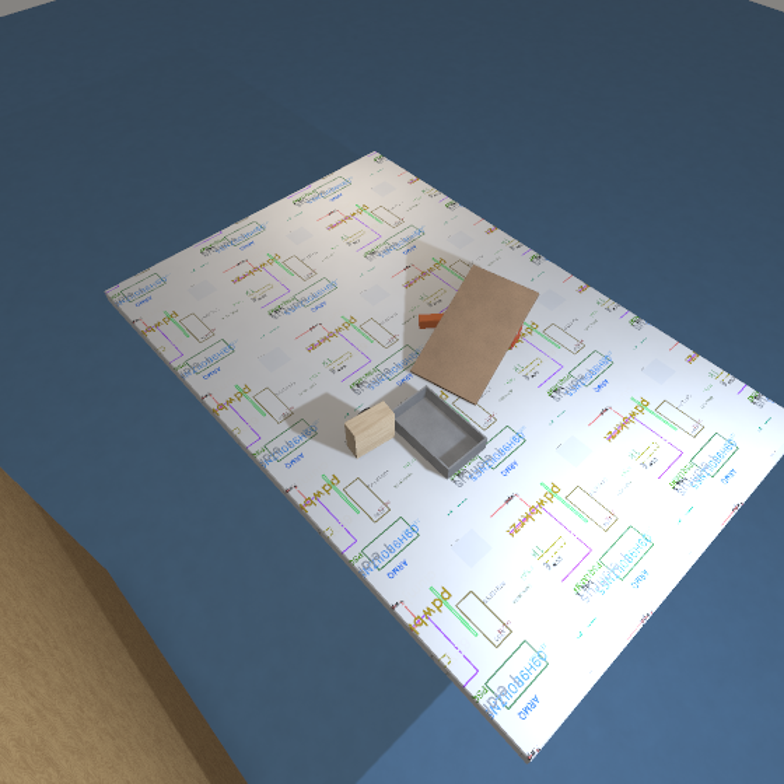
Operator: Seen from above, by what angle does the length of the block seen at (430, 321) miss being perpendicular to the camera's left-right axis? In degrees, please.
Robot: 86
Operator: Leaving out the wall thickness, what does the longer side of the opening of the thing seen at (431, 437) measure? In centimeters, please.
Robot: 13.5
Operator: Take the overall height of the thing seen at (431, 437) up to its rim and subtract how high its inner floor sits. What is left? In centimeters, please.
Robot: 2.8
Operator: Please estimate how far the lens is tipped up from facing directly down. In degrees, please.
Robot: 37
